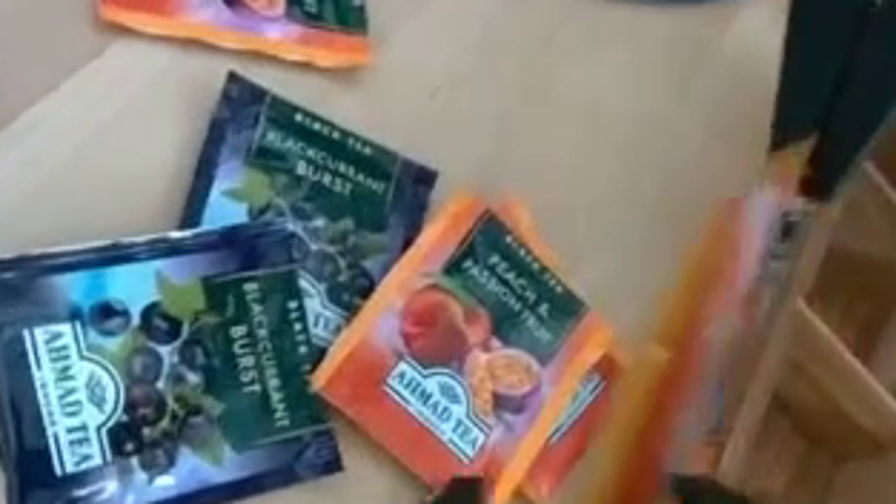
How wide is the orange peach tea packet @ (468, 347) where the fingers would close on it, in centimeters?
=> 6.5 cm.
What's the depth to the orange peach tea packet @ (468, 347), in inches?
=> 10.5 in.
